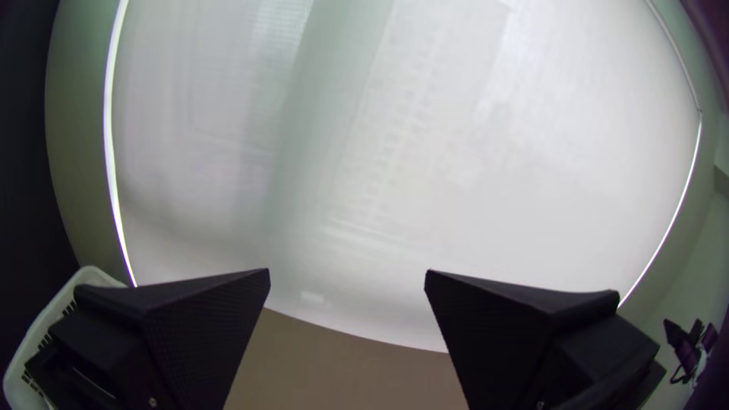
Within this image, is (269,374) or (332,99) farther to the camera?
(269,374)

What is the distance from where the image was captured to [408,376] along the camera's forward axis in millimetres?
525

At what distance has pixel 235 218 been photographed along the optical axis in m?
0.509

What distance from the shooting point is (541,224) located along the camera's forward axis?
455 mm

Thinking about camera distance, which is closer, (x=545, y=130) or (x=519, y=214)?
(x=545, y=130)

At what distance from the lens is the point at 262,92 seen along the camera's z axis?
392mm

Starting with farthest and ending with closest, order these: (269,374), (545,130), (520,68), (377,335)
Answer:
(377,335) > (269,374) > (545,130) > (520,68)

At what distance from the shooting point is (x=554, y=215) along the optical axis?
1.448 ft

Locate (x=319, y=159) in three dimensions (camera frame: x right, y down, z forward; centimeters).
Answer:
(-4.6, -8.6, 44.0)

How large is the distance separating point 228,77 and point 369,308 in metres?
0.575

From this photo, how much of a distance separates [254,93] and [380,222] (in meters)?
0.322

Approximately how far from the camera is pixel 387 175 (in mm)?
443

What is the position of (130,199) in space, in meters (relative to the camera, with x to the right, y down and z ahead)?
(-0.570, -0.028, 0.521)

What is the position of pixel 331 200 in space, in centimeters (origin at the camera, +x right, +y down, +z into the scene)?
(-2.7, -1.8, 47.3)

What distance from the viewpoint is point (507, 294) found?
0.058 m

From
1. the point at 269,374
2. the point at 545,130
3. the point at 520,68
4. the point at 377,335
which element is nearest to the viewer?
the point at 520,68

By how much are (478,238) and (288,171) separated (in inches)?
15.40

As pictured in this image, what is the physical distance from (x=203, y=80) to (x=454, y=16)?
0.445m

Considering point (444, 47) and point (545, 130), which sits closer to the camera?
point (444, 47)

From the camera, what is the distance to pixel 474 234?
48.1cm

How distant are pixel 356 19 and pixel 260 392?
27.04 inches

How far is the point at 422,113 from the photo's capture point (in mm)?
389

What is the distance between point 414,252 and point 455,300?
0.442 metres
